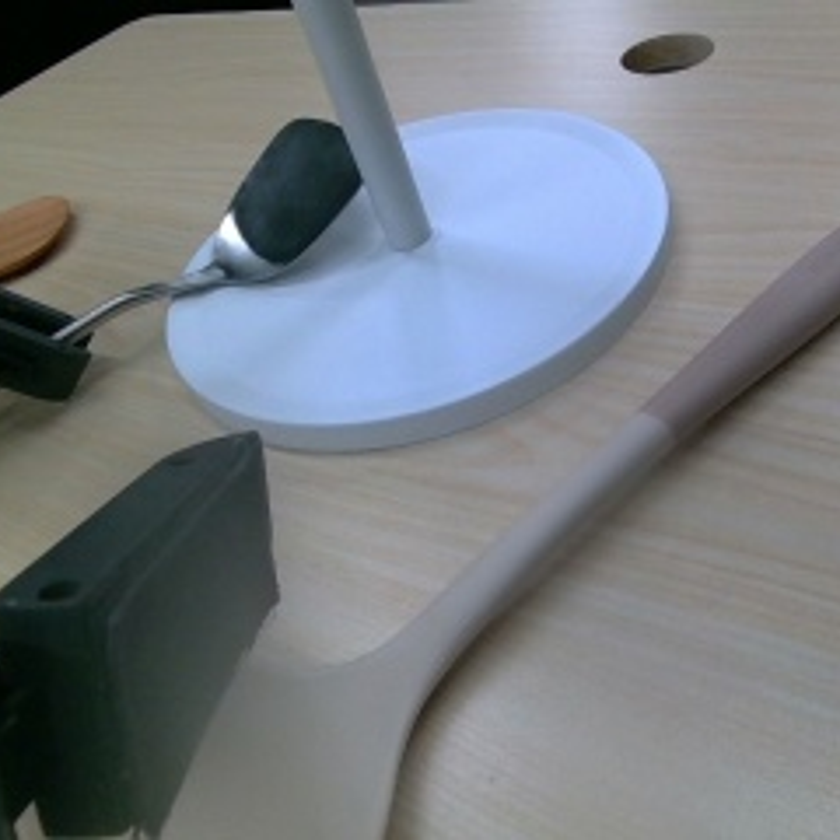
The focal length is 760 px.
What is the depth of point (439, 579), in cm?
20.6
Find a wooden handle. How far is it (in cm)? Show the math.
Position in the image: (831, 278)
Endpoints: (761, 294), (803, 340)
Size in the image = sqrt((803 - 761)^2 + (340 - 294)^2) = 62 px
True size ≈ 2.0 cm
Depth = focal length * true size / size in the image = 760 * 2.0 / 62 = 24.5 cm
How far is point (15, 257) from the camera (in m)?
0.394
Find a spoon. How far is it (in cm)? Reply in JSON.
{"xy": [295, 764], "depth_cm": 17.8}
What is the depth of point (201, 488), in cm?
7.9
